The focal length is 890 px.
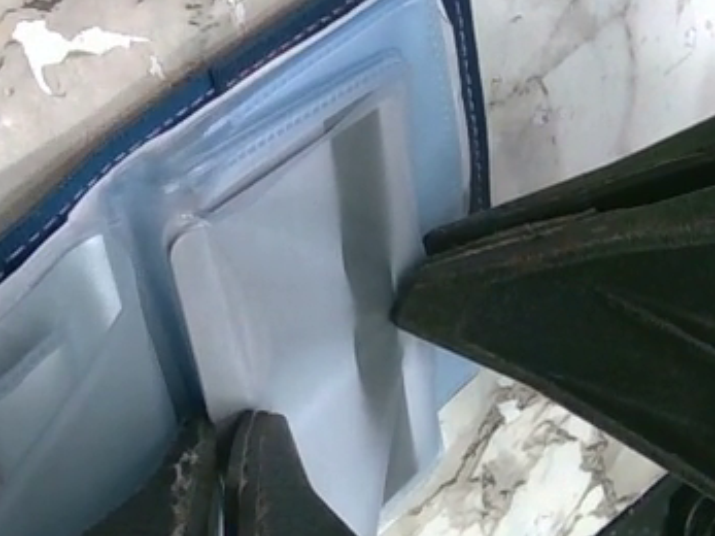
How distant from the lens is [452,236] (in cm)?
17.4

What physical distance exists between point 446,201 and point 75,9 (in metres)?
0.087

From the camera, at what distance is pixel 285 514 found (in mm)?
95

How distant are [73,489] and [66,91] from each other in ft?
0.189

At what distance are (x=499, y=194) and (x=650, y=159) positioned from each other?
0.054m

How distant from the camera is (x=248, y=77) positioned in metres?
0.141

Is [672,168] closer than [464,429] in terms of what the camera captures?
Yes

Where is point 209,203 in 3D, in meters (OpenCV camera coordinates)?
(-0.023, -0.010, 0.135)

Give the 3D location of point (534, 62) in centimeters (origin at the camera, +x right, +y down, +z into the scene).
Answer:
(4.0, -4.7, 21.2)

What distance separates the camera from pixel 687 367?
6.24 inches

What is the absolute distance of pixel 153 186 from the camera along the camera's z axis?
12.9cm

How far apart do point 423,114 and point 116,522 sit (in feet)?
0.343

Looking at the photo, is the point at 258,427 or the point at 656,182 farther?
the point at 656,182

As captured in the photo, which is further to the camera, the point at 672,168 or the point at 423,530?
the point at 423,530

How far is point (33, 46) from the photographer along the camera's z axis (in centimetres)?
11.7

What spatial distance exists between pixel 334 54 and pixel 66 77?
0.048 m

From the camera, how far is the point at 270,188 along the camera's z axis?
143 millimetres

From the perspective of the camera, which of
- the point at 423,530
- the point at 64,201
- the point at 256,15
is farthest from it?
the point at 423,530

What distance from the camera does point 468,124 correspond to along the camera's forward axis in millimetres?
188

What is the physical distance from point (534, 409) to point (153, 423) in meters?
0.143

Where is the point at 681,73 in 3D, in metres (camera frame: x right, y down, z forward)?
(0.095, -0.057, 0.276)

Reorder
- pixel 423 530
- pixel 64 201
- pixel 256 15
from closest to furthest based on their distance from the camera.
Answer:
pixel 64 201
pixel 256 15
pixel 423 530

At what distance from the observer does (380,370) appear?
175 mm
